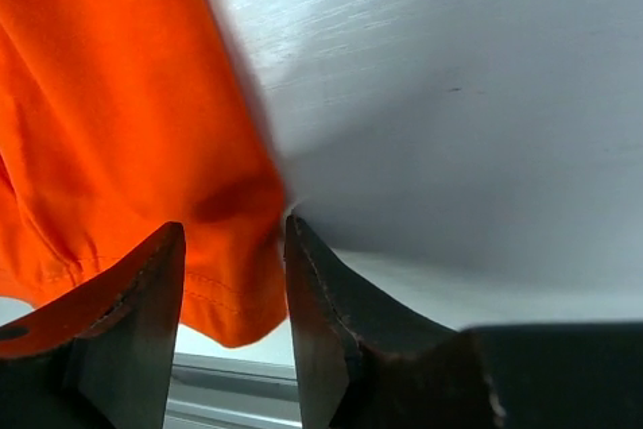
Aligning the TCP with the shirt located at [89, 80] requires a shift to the left.
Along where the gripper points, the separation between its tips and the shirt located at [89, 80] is 1.0 in.
